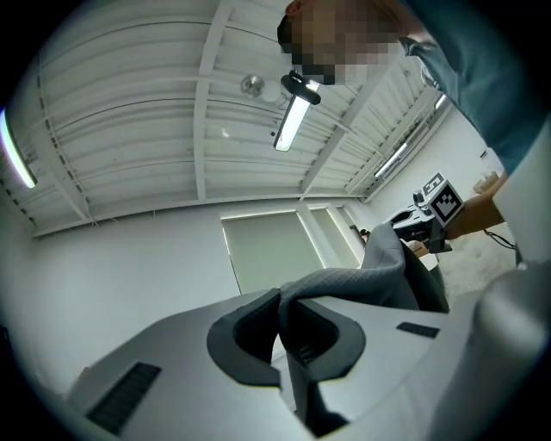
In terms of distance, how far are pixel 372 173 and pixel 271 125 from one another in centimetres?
320.1

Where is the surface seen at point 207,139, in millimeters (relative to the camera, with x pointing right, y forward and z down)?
(-797, 1225, -941)

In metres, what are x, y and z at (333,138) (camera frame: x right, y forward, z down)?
(0.891, 1.778, -1.357)

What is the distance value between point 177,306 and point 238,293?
0.73 meters

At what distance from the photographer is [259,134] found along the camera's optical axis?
1.43 meters

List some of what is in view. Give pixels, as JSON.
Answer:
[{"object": "cloth", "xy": [345, 289]}]

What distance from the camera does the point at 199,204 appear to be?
1720 millimetres

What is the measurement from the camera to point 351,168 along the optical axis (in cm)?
279.7

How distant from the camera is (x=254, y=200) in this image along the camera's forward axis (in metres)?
2.31

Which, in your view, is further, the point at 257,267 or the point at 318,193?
the point at 318,193

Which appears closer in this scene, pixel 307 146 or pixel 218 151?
pixel 218 151

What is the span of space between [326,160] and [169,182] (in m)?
2.43

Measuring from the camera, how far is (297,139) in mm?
1671

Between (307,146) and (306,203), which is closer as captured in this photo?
(307,146)

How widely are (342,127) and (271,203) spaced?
5.552 ft

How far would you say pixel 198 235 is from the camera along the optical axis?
1609mm

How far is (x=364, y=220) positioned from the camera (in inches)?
131.80

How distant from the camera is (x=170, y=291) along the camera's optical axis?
3.729ft
